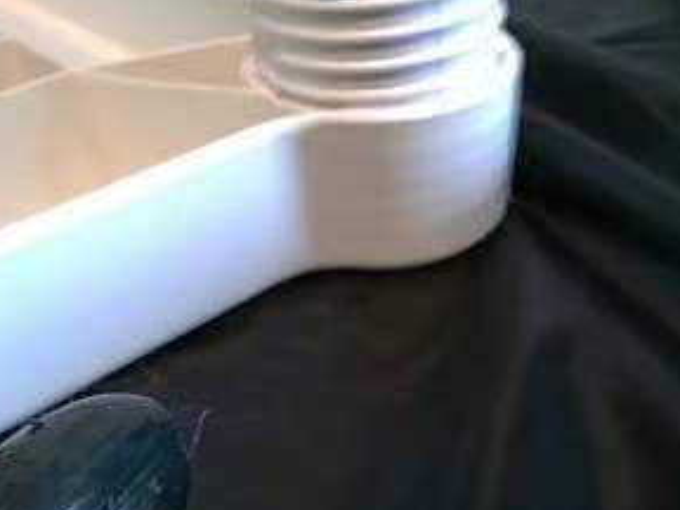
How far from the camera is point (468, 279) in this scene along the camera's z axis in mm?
195

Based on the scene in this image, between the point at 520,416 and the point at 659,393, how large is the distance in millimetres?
24

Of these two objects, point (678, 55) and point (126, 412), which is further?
point (678, 55)

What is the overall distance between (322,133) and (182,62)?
0.051 metres

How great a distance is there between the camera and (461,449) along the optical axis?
0.494 feet

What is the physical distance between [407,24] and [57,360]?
0.087 metres

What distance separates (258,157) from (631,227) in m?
0.082

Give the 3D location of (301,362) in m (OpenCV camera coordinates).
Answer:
(-0.007, 0.020, 0.179)

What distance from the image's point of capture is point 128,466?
0.273 feet

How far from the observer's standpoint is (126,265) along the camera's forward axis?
17.2cm

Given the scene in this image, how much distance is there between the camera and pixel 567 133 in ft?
0.791

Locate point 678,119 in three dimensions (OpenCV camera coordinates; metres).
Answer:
(0.088, -0.035, 0.248)

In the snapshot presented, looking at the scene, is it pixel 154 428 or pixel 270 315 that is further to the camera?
pixel 270 315

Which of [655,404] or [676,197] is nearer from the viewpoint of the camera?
[655,404]

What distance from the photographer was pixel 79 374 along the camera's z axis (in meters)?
0.171

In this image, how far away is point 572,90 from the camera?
0.263 m

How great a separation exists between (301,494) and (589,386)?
53mm

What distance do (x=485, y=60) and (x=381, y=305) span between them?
54mm

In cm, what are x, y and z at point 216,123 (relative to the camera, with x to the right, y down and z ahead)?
(-2.5, -2.7, 20.1)

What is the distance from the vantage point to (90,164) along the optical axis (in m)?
0.217

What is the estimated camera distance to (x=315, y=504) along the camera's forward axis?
5.73 inches

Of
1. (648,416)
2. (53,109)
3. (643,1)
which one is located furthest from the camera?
(643,1)

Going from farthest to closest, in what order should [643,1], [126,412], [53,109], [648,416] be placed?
[643,1] → [53,109] → [648,416] → [126,412]
